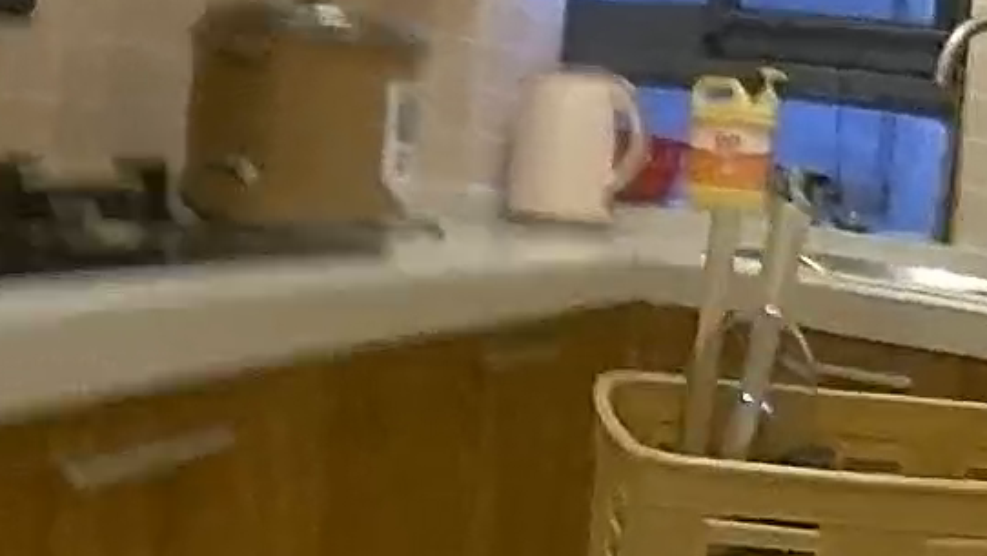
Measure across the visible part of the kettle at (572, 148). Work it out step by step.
Physical size ≈ 21.1 cm
Edge pixels: (508, 139), (645, 159)
Size in the image = √((645 − 508)² + (159 − 139)²) = 138 px
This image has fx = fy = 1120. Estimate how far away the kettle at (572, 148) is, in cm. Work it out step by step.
Depth = focal length × physical size ÷ size in the image = 1120 × 21.1 ÷ 138 = 171.2 cm
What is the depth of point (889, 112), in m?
1.72
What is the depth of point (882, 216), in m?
1.74
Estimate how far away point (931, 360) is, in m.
1.14
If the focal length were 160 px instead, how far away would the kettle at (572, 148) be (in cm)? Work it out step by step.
Depth = focal length × physical size ÷ size in the image = 160 × 21.1 ÷ 138 = 24.5 cm
